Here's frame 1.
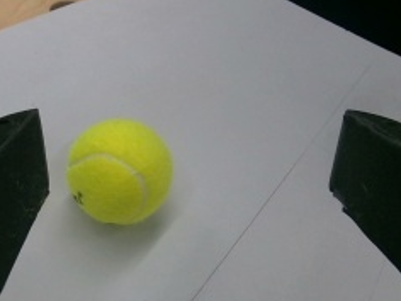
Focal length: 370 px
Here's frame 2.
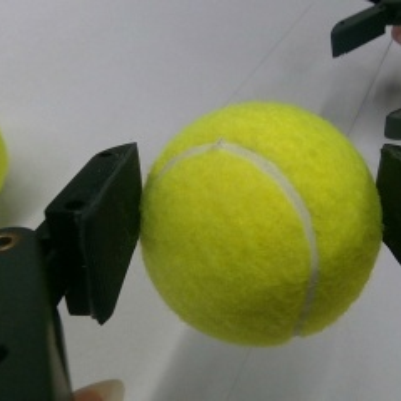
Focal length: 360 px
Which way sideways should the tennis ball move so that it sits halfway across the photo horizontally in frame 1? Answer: right
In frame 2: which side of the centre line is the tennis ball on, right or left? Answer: right
